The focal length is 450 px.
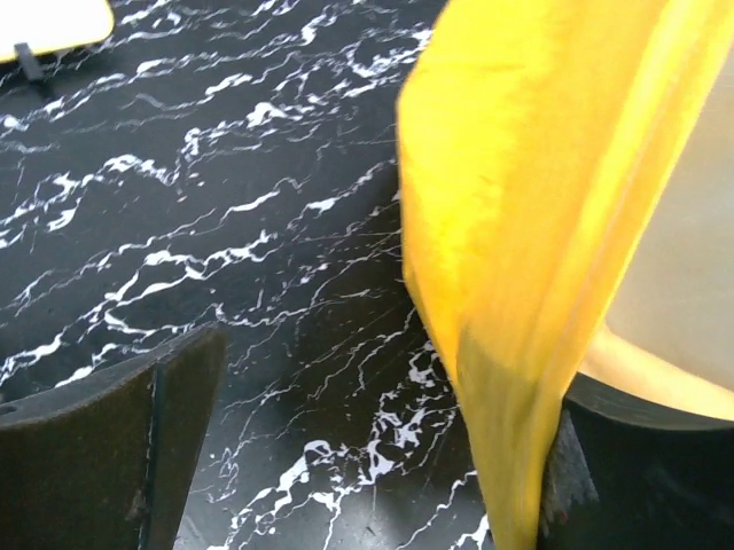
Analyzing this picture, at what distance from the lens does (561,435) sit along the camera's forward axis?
82mm

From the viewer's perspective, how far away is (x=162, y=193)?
421 mm

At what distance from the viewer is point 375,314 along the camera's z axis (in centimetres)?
41.9

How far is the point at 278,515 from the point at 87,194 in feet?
1.058

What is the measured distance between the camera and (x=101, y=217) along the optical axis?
15.72 inches

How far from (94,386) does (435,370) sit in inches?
13.71

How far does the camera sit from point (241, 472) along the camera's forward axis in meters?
0.346

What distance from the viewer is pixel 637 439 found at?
2.37 inches

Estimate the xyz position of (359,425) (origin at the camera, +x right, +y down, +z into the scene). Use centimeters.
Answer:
(-0.7, 12.3, 37.8)

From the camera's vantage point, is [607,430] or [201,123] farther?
[201,123]

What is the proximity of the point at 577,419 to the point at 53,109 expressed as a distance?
0.524m

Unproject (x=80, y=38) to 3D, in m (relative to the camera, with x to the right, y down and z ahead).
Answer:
(-0.281, -0.236, 0.436)

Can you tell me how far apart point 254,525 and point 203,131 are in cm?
36.5

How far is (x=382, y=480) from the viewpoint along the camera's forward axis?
1.199ft

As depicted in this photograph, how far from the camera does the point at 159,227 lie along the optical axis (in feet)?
1.336

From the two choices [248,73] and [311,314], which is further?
[248,73]

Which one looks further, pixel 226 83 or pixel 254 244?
pixel 226 83

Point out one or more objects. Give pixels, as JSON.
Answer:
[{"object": "pillow", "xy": [505, 183]}, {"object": "yellow hem", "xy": [515, 251]}]
